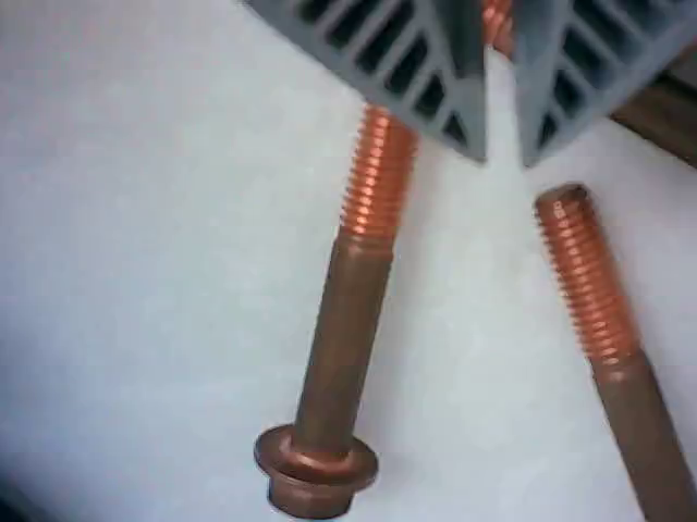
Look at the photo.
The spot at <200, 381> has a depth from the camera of 18.6 centimetres.
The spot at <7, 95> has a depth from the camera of 19.2 centimetres.
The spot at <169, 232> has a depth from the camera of 18.4 centimetres.
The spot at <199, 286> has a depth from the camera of 18.4 centimetres.
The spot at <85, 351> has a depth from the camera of 19.3 centimetres.
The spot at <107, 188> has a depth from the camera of 18.7 centimetres.
